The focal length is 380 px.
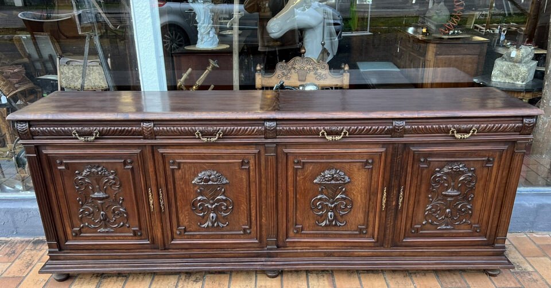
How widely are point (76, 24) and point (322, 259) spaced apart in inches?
96.0

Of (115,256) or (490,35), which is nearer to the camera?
(115,256)

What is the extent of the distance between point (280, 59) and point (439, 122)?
1721 millimetres

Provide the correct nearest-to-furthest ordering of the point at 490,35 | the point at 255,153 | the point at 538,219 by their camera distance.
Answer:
1. the point at 255,153
2. the point at 538,219
3. the point at 490,35

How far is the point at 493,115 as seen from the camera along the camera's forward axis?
1705 mm

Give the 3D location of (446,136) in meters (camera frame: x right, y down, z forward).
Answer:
(0.79, -0.04, 1.75)

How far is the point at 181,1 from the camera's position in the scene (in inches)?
117

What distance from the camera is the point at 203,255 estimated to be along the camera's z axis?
199 centimetres

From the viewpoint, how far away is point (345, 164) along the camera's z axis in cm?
181

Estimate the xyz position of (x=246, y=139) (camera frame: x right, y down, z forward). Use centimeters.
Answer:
(-13, -2, 175)

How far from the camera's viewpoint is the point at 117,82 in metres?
2.90

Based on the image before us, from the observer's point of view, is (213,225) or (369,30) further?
(369,30)

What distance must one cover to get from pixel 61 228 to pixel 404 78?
9.25ft

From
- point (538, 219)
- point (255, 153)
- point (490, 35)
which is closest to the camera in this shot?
point (255, 153)

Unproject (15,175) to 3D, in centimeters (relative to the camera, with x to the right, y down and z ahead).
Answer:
(-182, 22, 263)

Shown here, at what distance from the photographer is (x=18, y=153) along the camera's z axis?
266 centimetres

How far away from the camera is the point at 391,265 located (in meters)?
1.99

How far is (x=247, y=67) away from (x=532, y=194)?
2214mm

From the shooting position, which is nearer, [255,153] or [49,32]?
[255,153]

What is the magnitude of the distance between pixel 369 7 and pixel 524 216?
6.75 feet

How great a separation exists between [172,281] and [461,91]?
6.18 ft

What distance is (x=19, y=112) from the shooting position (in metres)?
1.73

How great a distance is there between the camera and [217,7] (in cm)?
296
